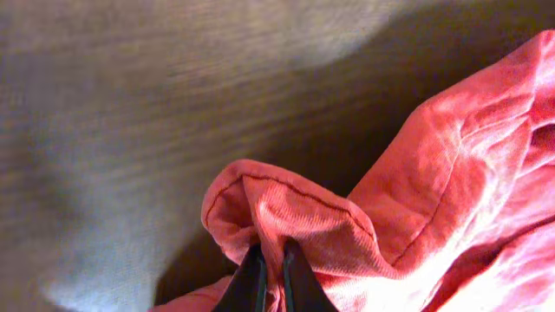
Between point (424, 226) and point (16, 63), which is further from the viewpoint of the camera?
point (424, 226)

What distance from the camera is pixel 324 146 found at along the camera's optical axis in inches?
6.63

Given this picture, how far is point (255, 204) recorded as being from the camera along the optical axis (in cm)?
9.0

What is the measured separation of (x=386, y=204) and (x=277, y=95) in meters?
0.080

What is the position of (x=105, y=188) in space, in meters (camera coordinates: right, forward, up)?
(-0.085, 0.136, -0.016)

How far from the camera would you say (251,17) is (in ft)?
0.435

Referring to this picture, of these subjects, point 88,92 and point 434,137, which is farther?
point 434,137

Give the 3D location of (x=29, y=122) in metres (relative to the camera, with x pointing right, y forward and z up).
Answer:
(-0.106, 0.118, 0.014)

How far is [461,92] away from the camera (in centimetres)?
15.7

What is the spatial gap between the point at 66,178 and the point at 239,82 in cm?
9.2

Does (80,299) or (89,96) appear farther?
(80,299)

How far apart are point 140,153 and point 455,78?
0.196 meters

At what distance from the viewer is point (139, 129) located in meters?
0.132

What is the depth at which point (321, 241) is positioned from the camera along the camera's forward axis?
9.7 cm

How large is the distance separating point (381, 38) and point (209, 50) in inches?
3.75

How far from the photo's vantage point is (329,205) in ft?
0.311

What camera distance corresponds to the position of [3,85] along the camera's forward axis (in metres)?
0.111

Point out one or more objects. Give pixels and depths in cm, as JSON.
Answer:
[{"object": "shirt", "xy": [286, 208], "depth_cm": 9.2}]
